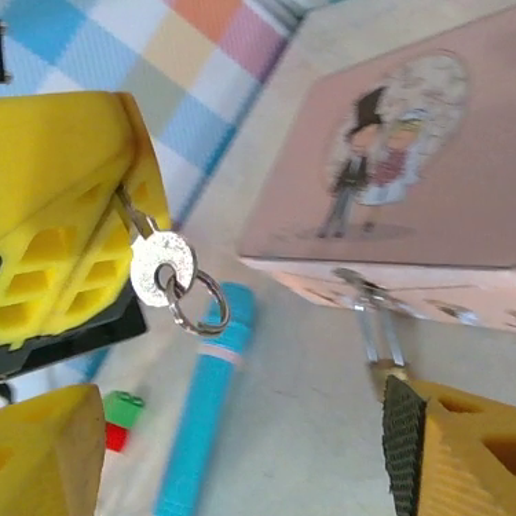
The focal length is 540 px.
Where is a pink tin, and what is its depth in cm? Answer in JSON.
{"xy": [472, 168], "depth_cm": 28.1}
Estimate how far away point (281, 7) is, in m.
0.848
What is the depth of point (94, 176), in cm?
10.5
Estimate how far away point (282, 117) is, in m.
0.687
